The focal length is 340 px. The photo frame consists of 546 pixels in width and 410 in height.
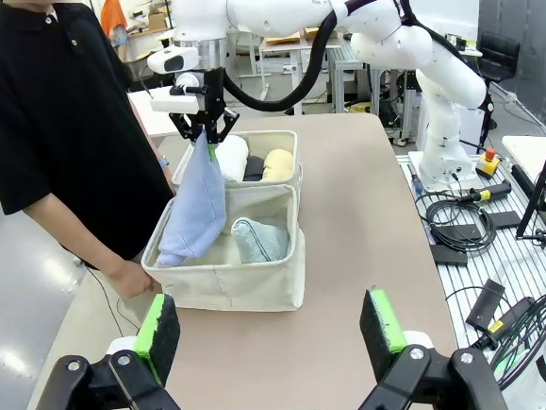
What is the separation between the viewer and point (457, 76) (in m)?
0.781

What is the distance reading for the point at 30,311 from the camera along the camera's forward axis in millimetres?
1697

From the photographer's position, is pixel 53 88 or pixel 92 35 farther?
pixel 92 35

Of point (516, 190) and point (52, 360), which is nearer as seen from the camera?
point (516, 190)

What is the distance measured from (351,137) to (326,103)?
2.332 m

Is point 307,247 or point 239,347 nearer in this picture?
point 239,347

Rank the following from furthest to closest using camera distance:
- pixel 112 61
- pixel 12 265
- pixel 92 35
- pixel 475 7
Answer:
1. pixel 12 265
2. pixel 475 7
3. pixel 112 61
4. pixel 92 35

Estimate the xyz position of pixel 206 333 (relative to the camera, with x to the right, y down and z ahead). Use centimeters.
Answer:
(-12.1, 23.8, 59.5)

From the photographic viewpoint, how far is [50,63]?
51.5 centimetres

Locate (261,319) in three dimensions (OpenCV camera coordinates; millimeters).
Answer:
(-20, 213, 611)

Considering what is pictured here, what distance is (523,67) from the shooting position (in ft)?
8.988

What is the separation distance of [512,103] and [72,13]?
4.072 m

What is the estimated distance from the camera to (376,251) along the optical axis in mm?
709

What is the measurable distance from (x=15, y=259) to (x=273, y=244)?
2488 millimetres

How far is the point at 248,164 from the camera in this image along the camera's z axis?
2.834ft

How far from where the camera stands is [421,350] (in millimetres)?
96

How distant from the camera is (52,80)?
52.7 cm

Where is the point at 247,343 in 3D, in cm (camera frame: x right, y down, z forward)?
(-4.4, 24.7, 57.6)

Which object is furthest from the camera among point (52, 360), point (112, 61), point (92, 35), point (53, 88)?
point (52, 360)

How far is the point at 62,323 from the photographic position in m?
1.627

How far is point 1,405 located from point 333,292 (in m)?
1.917

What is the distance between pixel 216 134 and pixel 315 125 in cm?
64.2

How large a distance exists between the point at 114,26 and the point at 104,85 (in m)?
3.405
